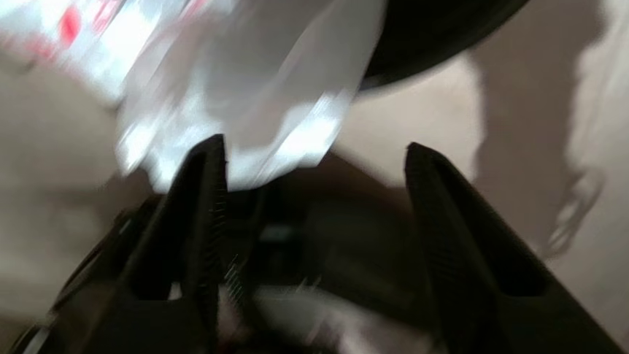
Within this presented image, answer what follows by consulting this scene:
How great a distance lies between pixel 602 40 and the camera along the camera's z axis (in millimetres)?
504

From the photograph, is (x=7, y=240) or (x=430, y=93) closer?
(x=430, y=93)

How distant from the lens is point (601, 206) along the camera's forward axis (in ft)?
2.193

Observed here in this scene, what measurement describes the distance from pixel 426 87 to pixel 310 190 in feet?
0.731

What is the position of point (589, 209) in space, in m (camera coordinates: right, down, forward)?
(0.379, 0.044, 0.675)

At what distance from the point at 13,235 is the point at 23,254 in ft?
0.206

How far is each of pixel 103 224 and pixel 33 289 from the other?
0.333m

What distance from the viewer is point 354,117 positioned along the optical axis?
0.601 meters

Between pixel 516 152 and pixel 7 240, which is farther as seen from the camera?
pixel 7 240

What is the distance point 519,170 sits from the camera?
637 mm

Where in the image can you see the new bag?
(176, 19)

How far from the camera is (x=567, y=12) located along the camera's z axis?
487mm

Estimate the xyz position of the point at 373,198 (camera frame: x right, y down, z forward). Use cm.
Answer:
(8.5, 3.2, 69.4)

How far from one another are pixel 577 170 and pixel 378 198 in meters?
0.258

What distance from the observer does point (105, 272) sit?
0.469m

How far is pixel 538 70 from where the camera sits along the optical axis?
0.534m

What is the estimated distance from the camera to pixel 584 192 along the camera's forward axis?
0.654 m
